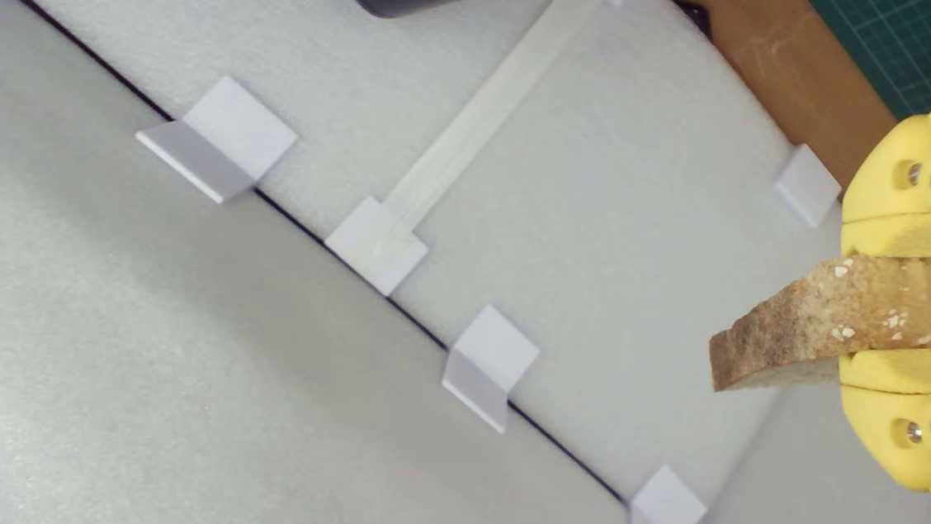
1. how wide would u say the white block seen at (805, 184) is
I'd estimate 82 mm.
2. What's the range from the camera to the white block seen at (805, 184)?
Its depth is about 734 mm.
